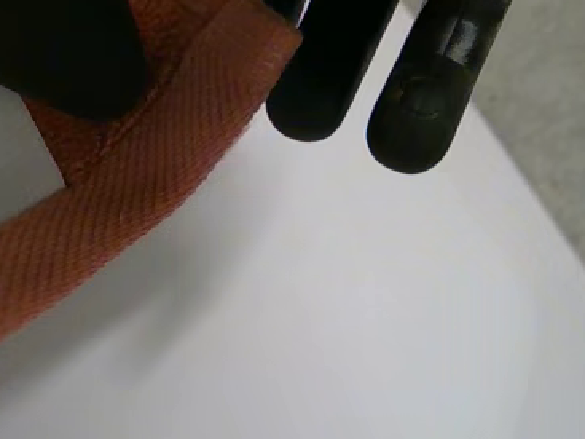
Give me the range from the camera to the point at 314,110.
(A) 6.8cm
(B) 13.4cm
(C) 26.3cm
(B)
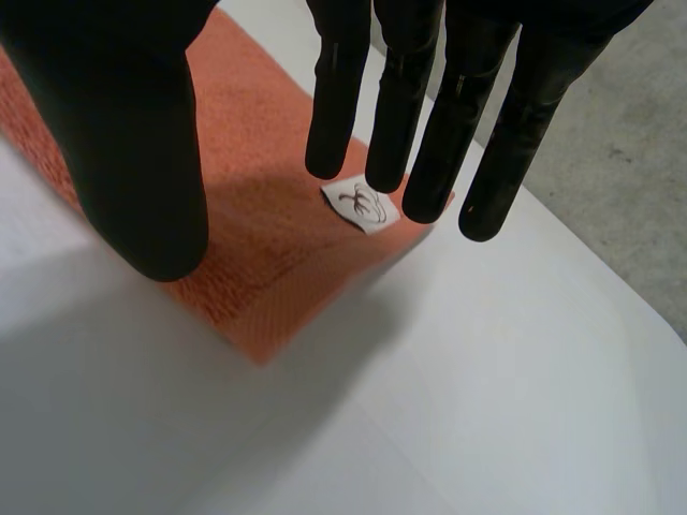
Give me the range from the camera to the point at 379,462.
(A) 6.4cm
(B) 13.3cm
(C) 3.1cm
(B)
